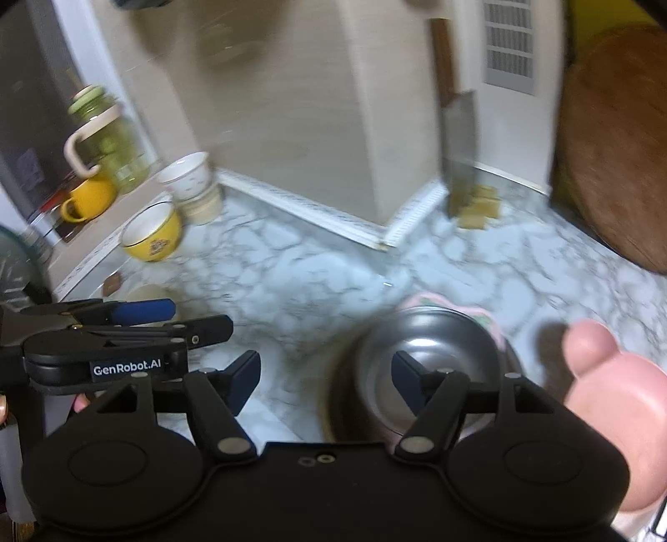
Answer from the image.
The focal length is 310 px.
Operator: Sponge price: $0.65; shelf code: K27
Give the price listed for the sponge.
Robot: The sponge is listed at $0.65.
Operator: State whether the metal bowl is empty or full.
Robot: It looks empty.
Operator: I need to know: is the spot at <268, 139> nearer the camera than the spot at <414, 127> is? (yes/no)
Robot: No.
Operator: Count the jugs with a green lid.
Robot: There is one jug with a green lid.
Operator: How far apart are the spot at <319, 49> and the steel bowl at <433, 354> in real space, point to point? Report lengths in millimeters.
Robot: 310mm.
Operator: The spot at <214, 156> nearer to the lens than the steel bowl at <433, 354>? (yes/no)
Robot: No.
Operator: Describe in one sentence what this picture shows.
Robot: A black robotic gripper reaches over a marble-patterned kitchen counter holding a metal bowl, a pink dish, cups and a jug.
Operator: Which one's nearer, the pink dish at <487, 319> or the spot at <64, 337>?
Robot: The spot at <64, 337>.
